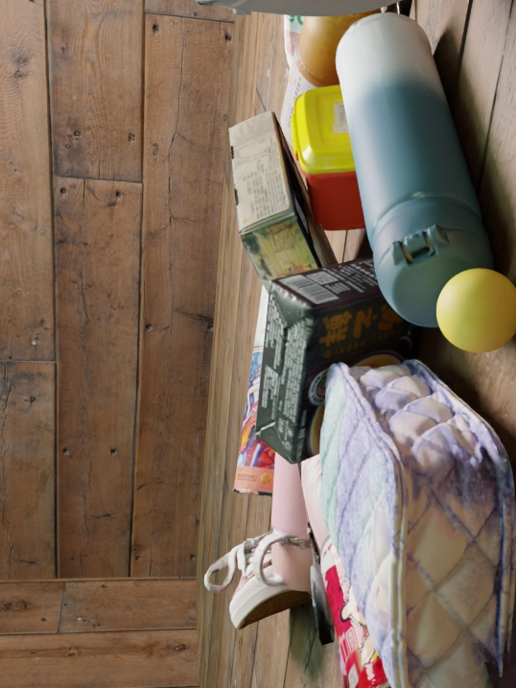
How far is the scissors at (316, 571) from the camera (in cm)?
72.7
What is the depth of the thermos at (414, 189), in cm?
51.0
